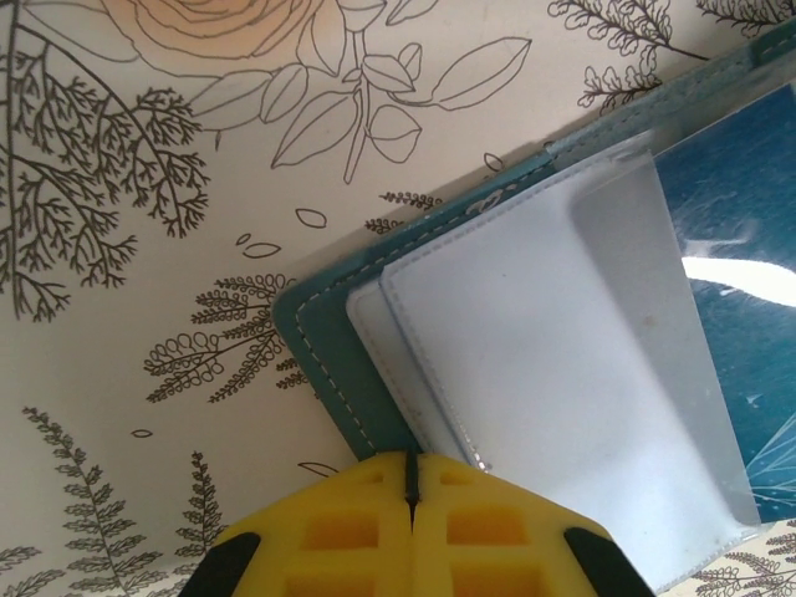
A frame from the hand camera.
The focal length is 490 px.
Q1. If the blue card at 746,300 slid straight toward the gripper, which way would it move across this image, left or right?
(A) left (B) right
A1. A

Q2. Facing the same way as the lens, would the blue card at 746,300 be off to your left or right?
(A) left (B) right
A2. B

